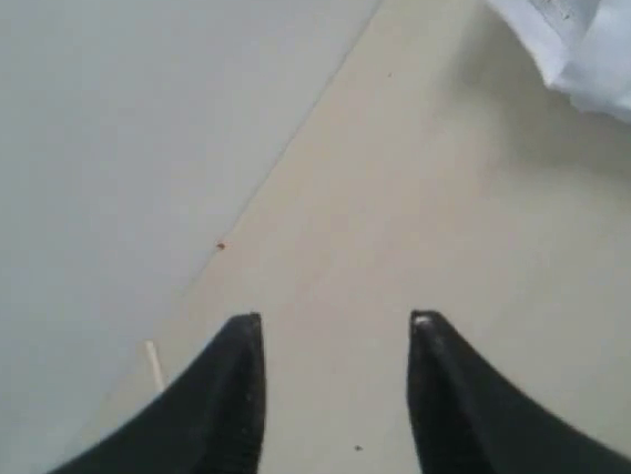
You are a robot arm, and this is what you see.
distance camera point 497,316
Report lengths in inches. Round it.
Point 497,316 sits about 10 inches away.
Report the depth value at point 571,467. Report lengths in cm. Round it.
Approximately 6 centimeters.
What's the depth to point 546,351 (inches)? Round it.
Approximately 9 inches.
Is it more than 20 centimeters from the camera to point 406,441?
Yes
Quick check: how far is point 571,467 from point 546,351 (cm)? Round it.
Straight line: 19 centimeters.
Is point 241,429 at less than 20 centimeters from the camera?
Yes
